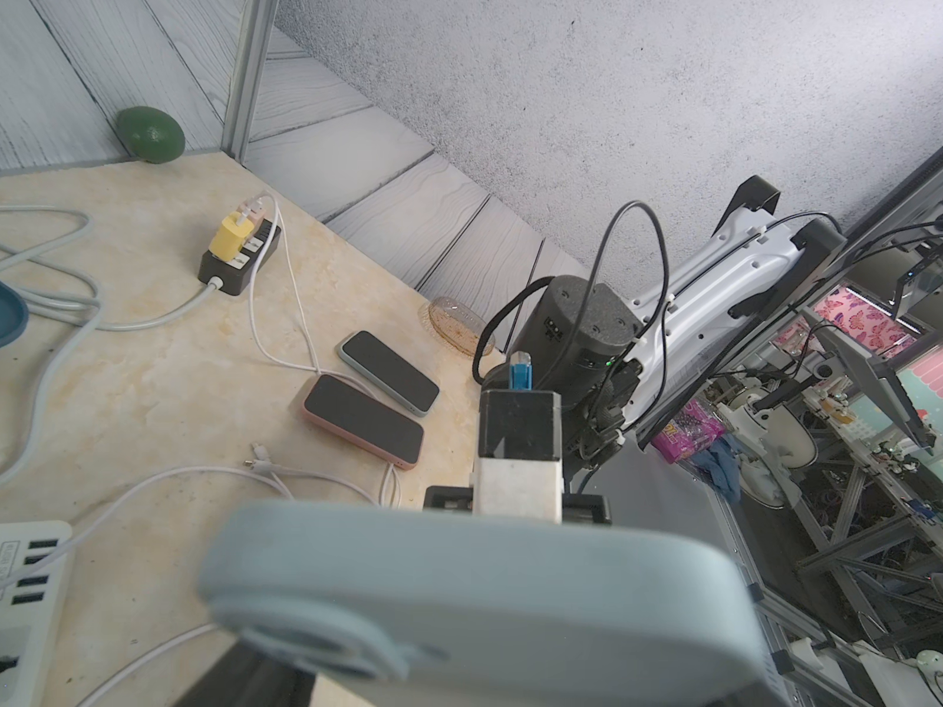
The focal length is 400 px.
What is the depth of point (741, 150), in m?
0.669
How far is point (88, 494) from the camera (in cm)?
29.1
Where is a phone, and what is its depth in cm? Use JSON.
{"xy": [339, 408], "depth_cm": 46.4}
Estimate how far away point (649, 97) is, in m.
0.652
